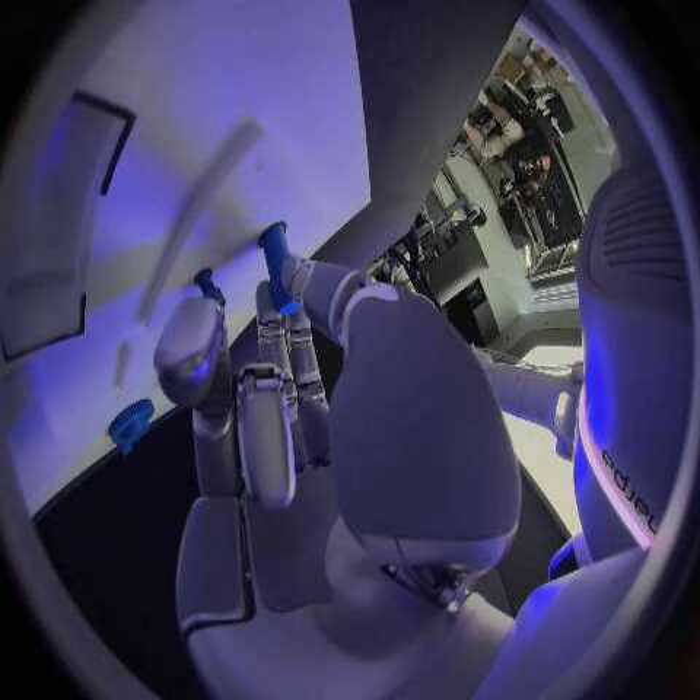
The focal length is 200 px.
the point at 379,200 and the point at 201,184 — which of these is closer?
the point at 201,184

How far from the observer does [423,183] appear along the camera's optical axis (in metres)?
0.256

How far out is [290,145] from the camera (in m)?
0.073

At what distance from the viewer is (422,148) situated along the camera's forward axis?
6.14 inches

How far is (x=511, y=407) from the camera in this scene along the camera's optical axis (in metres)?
0.332

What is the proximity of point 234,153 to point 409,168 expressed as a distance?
205 millimetres

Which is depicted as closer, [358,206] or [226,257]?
[226,257]

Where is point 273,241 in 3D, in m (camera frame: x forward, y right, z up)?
(0.109, -0.045, 0.053)

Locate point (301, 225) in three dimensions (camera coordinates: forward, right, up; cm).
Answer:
(14.2, -3.5, 7.8)

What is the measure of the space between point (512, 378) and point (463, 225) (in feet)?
4.147

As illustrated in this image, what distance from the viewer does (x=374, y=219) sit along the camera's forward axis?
271mm

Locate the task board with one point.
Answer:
(220, 118)

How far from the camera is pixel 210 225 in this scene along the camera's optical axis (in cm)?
7.3

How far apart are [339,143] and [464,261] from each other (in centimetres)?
151.0

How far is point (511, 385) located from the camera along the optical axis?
334mm

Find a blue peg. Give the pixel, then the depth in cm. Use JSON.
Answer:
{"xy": [274, 253], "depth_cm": 10.8}

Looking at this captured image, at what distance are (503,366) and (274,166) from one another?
1.665ft

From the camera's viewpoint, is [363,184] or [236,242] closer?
[236,242]

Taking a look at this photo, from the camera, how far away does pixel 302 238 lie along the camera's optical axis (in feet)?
0.534
